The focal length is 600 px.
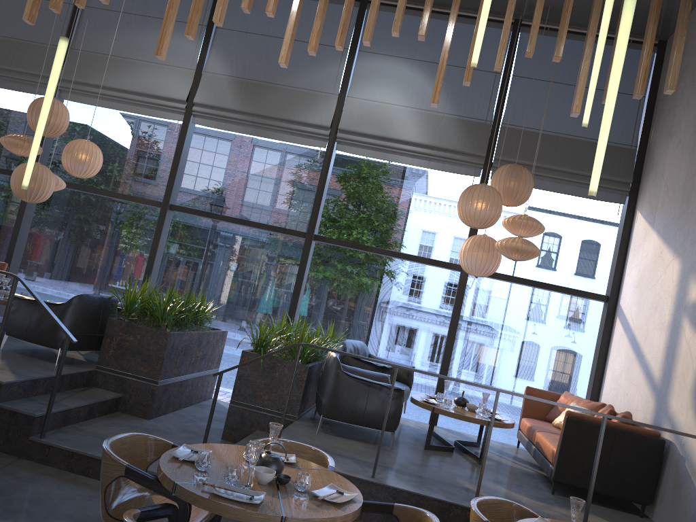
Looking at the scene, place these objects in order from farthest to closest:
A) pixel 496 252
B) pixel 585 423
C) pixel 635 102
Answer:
pixel 635 102 > pixel 496 252 > pixel 585 423

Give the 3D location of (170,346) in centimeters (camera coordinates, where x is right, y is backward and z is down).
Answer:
(-183, -623, 89)

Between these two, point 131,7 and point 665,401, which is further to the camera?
point 131,7

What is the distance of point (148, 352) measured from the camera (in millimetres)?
6163

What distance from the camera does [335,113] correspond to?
8.08m

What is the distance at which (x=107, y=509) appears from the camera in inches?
122

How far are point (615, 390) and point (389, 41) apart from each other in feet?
17.1

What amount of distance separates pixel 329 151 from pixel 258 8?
2319 mm

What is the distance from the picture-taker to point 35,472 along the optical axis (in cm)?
454

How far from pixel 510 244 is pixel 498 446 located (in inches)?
98.6

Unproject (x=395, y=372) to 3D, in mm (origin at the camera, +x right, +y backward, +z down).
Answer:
(355, -4530, 840)

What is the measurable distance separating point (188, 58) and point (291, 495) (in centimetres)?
703

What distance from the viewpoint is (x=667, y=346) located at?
5.59 meters

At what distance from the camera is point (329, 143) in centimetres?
805

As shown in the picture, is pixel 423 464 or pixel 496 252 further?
pixel 496 252

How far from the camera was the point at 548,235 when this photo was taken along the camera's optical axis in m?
24.3

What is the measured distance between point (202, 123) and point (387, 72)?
2.64 m

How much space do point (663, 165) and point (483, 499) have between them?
15.7 ft

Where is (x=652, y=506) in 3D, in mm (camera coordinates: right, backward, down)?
(2621, -5194, 2117)

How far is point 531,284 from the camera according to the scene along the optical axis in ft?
24.8

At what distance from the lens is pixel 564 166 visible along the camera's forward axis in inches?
298

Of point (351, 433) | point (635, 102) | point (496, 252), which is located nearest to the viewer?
point (351, 433)

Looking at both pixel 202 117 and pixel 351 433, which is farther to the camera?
pixel 202 117
